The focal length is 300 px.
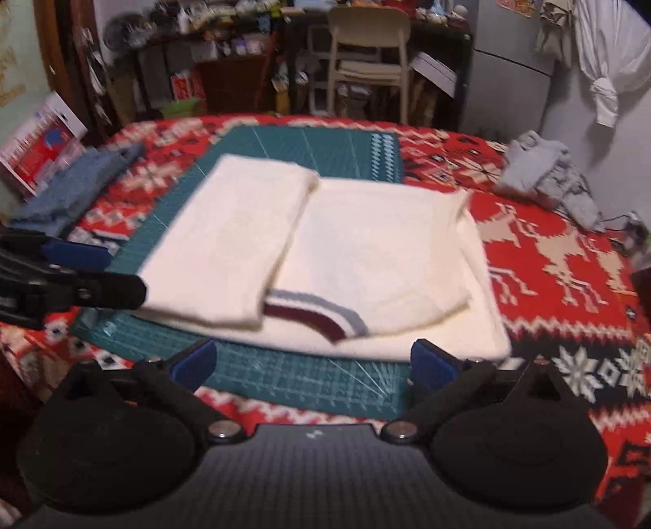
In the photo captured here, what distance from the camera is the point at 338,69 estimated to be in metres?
1.192

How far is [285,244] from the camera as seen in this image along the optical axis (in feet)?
0.857

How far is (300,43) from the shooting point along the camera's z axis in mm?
1513

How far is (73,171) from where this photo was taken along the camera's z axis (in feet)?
1.269

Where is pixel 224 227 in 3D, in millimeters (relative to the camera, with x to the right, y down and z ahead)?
(-81, -37, 268)

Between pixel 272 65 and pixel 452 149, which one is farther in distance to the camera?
pixel 272 65

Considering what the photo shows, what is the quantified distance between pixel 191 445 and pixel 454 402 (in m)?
0.060

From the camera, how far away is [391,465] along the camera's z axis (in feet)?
0.143

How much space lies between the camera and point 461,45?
114.7cm

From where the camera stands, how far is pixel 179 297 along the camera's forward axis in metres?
0.219

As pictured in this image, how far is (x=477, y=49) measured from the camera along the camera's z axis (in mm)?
1051

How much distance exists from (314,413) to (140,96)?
9.125 feet

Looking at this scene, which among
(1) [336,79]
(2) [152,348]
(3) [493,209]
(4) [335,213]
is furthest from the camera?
(1) [336,79]

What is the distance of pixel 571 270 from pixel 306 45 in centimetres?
193.3

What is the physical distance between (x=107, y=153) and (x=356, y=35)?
3.537 feet

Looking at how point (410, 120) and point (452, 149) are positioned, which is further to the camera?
point (410, 120)

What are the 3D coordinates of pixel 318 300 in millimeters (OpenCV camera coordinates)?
(4, 24, 220)

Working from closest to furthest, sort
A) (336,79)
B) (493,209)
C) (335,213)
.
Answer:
(335,213), (493,209), (336,79)

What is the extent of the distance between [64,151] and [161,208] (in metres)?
1.456

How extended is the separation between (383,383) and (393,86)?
1.663m

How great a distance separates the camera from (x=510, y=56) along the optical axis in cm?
101.0

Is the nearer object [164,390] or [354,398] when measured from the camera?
[164,390]

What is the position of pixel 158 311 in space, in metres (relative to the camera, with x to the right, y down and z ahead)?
(-0.122, 0.035, 0.216)
